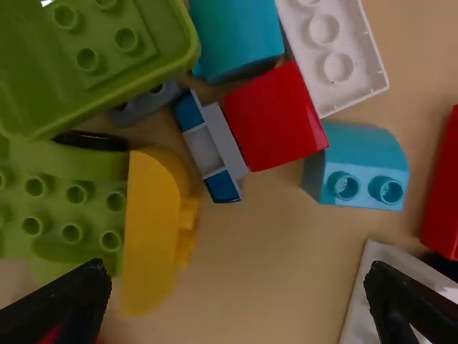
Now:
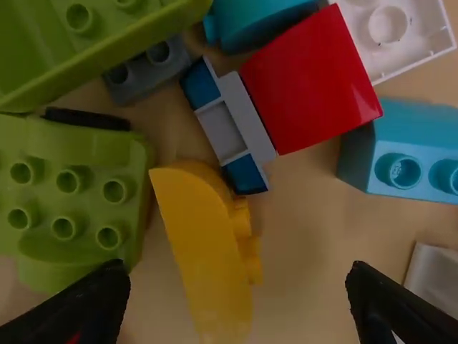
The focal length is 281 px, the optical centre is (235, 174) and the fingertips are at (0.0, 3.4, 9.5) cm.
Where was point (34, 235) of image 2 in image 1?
[46, 240]
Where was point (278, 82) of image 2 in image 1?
[250, 116]
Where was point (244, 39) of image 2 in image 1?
[224, 78]
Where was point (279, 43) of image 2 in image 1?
[251, 86]
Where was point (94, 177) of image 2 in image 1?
[98, 190]
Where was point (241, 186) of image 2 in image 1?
[218, 196]
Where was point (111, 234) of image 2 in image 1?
[113, 238]
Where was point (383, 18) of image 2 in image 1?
[336, 61]
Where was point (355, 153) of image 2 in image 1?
[313, 170]
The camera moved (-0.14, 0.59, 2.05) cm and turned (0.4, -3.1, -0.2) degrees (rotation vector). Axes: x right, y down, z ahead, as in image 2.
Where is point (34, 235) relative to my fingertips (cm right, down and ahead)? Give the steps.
Same point in image 1: (46, 240)
Lens distortion: small
Corrected for the turn = (46, 240) rotated by (-0.4, 3.1, 0.2) degrees = (67, 239)
Shift in x = 67 - 34 = 33 px
Pixels from centre = 67 - 235 = -168 px
Depth = (focal length * move right - pixels from centre * move ahead) / shift = (281 * (-0.14) - (-168) * 2.05) / 33 = (-39.34 - (-344.4)) / 33 = 305.06 / 33 = 9.2 cm
Right of the camera = (x - centre x) * depth / focal length = (34 - 235) * 9.2 / 281 = -6.6 cm
Down from the camera = (y - centre y) * depth / focal length = (235 - 174) * 9.2 / 281 = 2.0 cm
From the fingertips = (right, down, depth) - fingertips = (-6.6, 2.0, 9.2) - (0.0, 3.4, 9.5) = (-6.6, -1.4, -0.3) cm
Would the fingertips close on that exact spot? no
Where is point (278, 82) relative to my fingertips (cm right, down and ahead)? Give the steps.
Same point in image 1: (250, 116)
Lens distortion: small
Corrected for the turn = (250, 116) rotated by (-0.4, 3.1, 0.2) degrees = (265, 118)
Shift in y = 118 - 82 = 36 px
Pixels from centre = 118 - 174 = -56 px
Depth = (focal length * move down - pixels from centre * move ahead) / shift = (281 * 0.59 - (-56) * 2.05) / 36 = (165.79 - (-114.8)) / 36 = 280.59 / 36 = 7.8 cm
Right of the camera = (x - centre x) * depth / focal length = (278 - 235) * 7.8 / 281 = 1.2 cm
Down from the camera = (y - centre y) * depth / focal length = (82 - 174) * 7.8 / 281 = -2.6 cm
From the fingertips = (right, down, depth) - fingertips = (1.2, -2.6, 7.8) - (0.0, 3.4, 9.5) = (1.2, -6.0, -1.7) cm
Would the fingertips close on that exact spot? no
